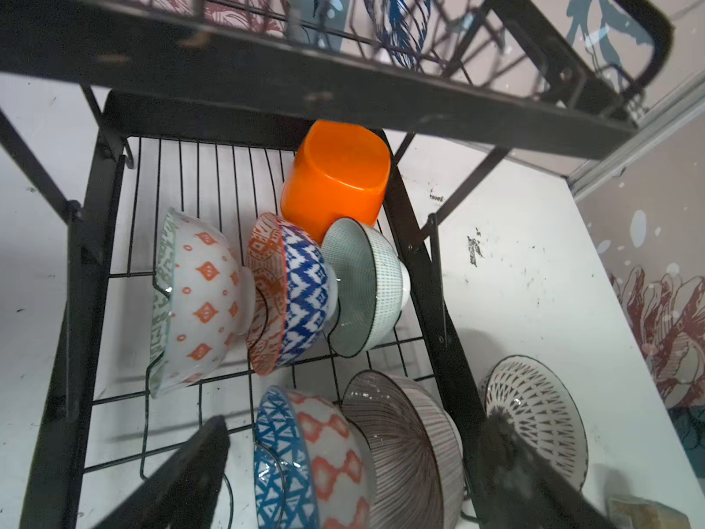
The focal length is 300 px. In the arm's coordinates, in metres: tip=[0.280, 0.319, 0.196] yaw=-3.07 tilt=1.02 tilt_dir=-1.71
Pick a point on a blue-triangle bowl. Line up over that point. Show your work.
Blue-triangle bowl: at (283, 457)
Where the gripper would land: (309, 435)
Error right in the image ≈ -0.011 m
Error up in the image ≈ -0.009 m
Image right, in the arm's axes = (cos(yaw), sin(yaw)) = (cos(-3.07), sin(-3.07)) = (-0.997, -0.072)
Image up, in the arm's axes = (-sin(yaw), cos(yaw)) = (0.072, -0.997)
Move = error right × image right + error up × image up = -0.011 × (-0.997, -0.072) + (-0.009) × (0.072, -0.997) = (0.010, 0.010) m
Goal = tip + move = (0.280, 0.319) + (0.010, 0.010) = (0.290, 0.329) m
Distance to move = √(0.010² + 0.010²) = 0.014 m
Lined up already (within 0.02 m)? 0.014 < 0.02, so yes
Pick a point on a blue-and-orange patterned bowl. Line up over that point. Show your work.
Blue-and-orange patterned bowl: at (299, 293)
Where the gripper would land: (309, 435)
Error right in the image ≈ -0.011 m
Error up in the image ≈ 0.075 m
Image right, in the arm's axes = (cos(yaw), sin(yaw)) = (cos(-3.07), sin(-3.07)) = (-0.997, -0.072)
Image up, in the arm's axes = (-sin(yaw), cos(yaw)) = (0.072, -0.997)
Move = error right × image right + error up × image up = -0.011 × (-0.997, -0.072) + 0.075 × (0.072, -0.997) = (0.016, -0.074) m
Goal = tip + move = (0.280, 0.319) + (0.016, -0.074) = (0.296, 0.245) m
Distance to move = √(0.016² + (-0.074)²) = 0.076 m
Lined up already (within 0.02 m)? 0.076 ≥ 0.02, so no
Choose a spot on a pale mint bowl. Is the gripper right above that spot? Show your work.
Pale mint bowl: at (370, 289)
Where the gripper would land: (309, 435)
Error right in the image ≈ 0.044 m
Error up in the image ≈ 0.091 m
Image right, in the arm's axes = (cos(yaw), sin(yaw)) = (cos(-3.07), sin(-3.07)) = (-0.997, -0.072)
Image up, in the arm's axes = (-sin(yaw), cos(yaw)) = (0.072, -0.997)
Move = error right × image right + error up × image up = 0.044 × (-0.997, -0.072) + 0.091 × (0.072, -0.997) = (-0.037, -0.094) m
Goal = tip + move = (0.280, 0.319) + (-0.037, -0.094) = (0.243, 0.225) m
Distance to move = √((-0.037)² + (-0.094)²) = 0.101 m
Lined up (within 0.02 m)? 0.101 ≥ 0.02, so no
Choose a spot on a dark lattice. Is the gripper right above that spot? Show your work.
Dark lattice: at (530, 412)
Where the gripper would land: (309, 435)
Error right in the image ≈ 0.255 m
Error up in the image ≈ 0.021 m
Image right, in the arm's axes = (cos(yaw), sin(yaw)) = (cos(-3.07), sin(-3.07)) = (-0.997, -0.072)
Image up, in the arm's axes = (-sin(yaw), cos(yaw)) = (0.072, -0.997)
Move = error right × image right + error up × image up = 0.255 × (-0.997, -0.072) + 0.021 × (0.072, -0.997) = (-0.253, -0.039) m
Goal = tip + move = (0.280, 0.319) + (-0.253, -0.039) = (0.027, 0.280) m
Distance to move = √((-0.253)² + (-0.039)²) = 0.256 m
Lined up (within 0.02 m)? 0.256 ≥ 0.02, so no
